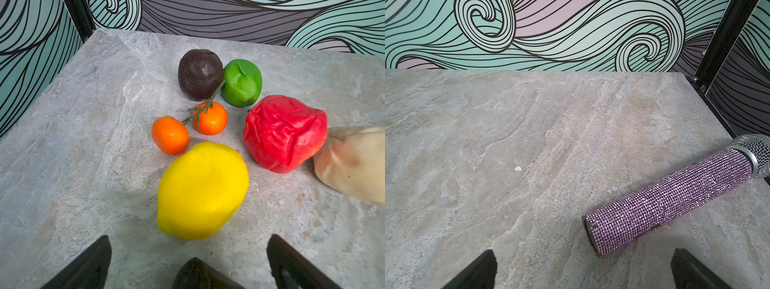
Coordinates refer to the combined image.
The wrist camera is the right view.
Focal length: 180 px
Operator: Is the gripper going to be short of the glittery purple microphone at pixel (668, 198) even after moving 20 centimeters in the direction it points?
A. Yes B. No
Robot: B.
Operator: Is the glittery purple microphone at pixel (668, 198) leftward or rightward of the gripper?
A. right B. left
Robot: A.
